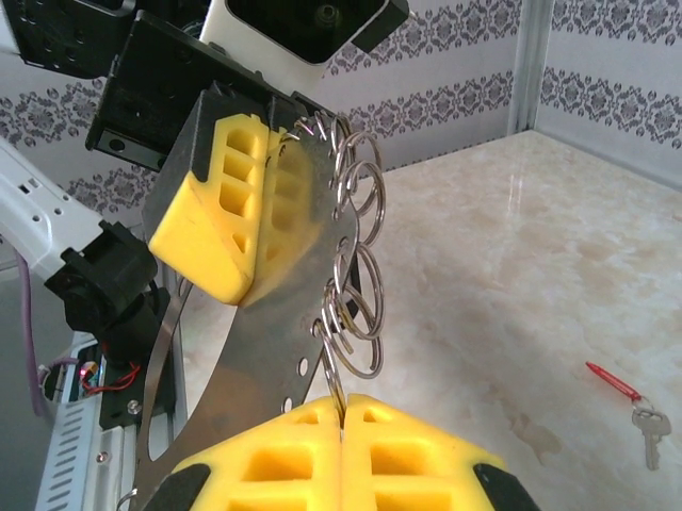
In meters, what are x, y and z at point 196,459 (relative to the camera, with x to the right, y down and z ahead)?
(-0.023, 0.031, 0.066)

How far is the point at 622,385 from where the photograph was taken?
1.187ft

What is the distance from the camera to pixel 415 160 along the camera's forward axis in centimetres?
85.5

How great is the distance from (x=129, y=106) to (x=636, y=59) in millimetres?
759

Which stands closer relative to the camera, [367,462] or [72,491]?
[367,462]

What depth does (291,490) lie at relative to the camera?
0.058m

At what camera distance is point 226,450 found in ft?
0.221

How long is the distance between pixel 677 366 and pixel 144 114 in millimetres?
464

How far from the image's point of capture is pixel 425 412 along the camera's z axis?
0.374 meters

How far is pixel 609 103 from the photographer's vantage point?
27.59 inches

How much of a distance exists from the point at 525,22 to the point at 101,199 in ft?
2.669

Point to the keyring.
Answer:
(334,373)

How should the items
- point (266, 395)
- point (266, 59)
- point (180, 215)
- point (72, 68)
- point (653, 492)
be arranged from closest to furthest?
point (266, 395), point (180, 215), point (266, 59), point (72, 68), point (653, 492)

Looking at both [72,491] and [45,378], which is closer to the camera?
[72,491]

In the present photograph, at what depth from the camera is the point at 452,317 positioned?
1.513 feet

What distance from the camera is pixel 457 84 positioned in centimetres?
79.9

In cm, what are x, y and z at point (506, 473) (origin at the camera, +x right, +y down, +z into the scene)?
(2.4, 3.1, 6.1)

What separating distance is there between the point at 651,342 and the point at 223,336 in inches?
17.46
